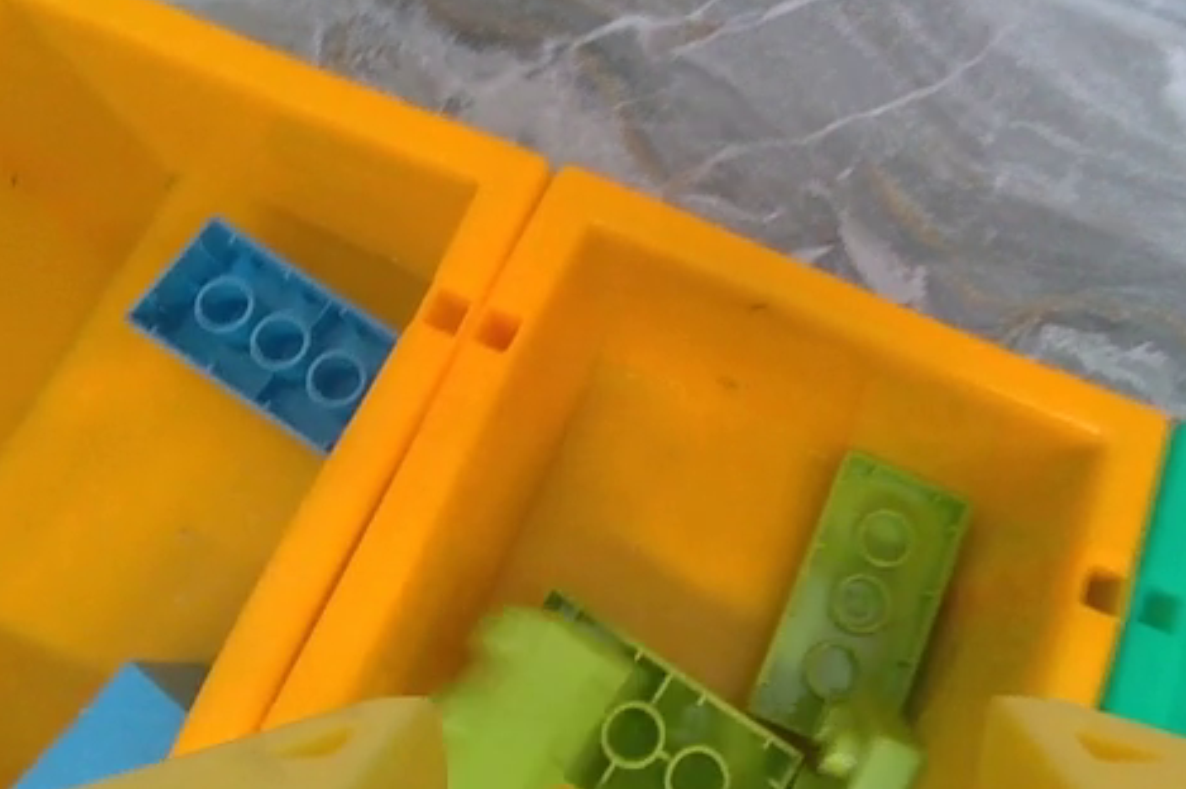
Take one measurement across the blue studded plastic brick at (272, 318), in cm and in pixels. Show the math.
Physical size ≈ 3.0 cm
Edge pixels: (228, 385), (303, 274)
Size in pixels = √((303 - 228)² + (385 - 274)²) = 134 px
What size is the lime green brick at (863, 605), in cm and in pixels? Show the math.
Physical size ≈ 6.1 cm
Edge pixels: (814, 734), (913, 477)
Size in pixels = √((913 - 814)² + (734 - 477)²) = 275 px
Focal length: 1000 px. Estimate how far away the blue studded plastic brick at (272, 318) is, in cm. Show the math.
Distance = focal length × physical size / size in pixels = 1000 × 3.0 / 134 = 22.4 cm
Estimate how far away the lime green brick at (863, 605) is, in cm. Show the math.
Distance = focal length × physical size / size in pixels = 1000 × 6.1 / 275 = 22.2 cm
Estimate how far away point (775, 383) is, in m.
0.21
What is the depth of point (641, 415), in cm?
24.3
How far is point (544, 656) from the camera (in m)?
0.19
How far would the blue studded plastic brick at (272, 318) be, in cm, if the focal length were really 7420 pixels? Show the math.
Distance = focal length × physical size / size in pixels = 7420 × 3.0 / 134 = 166.1 cm
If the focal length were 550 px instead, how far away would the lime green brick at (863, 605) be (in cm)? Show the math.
Distance = focal length × physical size / size in pixels = 550 × 6.1 / 275 = 12.2 cm
